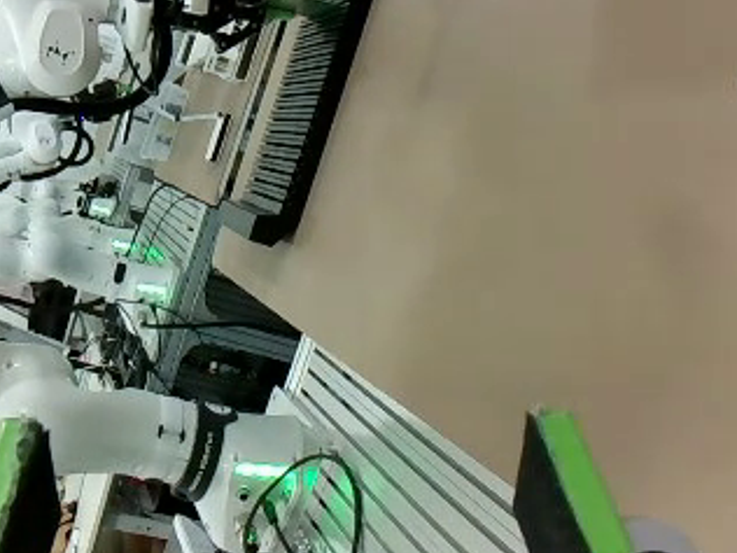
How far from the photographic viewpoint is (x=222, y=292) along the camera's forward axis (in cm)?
221.0

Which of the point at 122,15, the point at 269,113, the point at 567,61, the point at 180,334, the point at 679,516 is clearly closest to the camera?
the point at 679,516

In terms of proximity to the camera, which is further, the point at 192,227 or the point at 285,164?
the point at 192,227

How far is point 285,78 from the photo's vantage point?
104.1 centimetres

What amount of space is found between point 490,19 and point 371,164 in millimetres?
196

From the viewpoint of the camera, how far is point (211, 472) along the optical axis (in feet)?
3.34

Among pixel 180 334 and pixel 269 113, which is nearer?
pixel 269 113

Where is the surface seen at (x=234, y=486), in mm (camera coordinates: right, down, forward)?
(-161, 263, 1011)

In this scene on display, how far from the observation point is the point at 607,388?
0.41 m

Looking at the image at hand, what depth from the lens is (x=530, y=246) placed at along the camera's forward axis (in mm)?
509

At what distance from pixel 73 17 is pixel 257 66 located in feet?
3.85

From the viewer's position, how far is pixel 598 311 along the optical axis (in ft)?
1.43

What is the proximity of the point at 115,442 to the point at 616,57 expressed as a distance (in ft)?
2.45

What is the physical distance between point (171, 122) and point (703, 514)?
2.81 metres

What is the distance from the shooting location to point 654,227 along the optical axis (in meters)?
0.41

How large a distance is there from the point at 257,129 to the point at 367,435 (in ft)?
1.55

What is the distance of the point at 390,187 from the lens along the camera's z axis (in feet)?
2.36

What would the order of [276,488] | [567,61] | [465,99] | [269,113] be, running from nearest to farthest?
[567,61]
[465,99]
[276,488]
[269,113]

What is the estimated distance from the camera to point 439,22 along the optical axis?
0.72 meters

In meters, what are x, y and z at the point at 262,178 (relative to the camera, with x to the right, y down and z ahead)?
(-0.128, -0.119, 1.005)

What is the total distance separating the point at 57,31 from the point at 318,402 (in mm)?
571

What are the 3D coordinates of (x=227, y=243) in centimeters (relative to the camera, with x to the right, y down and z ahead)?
(-19.7, -4.5, 115.9)

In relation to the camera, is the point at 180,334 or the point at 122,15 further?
the point at 180,334
